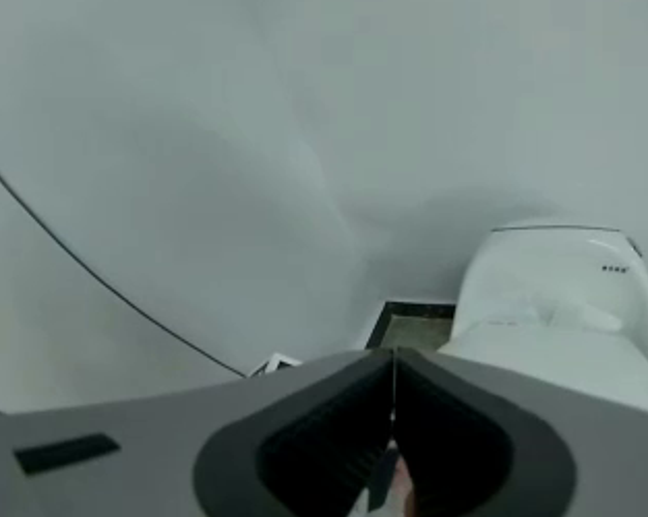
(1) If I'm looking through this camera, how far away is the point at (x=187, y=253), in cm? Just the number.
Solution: 67.8
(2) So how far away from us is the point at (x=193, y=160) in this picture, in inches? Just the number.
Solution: 26.5
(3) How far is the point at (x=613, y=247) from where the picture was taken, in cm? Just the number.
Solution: 41.6
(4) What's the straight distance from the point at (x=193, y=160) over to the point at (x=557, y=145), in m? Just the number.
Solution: 0.855
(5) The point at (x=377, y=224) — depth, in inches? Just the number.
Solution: 41.3
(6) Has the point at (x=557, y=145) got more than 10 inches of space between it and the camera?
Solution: Yes
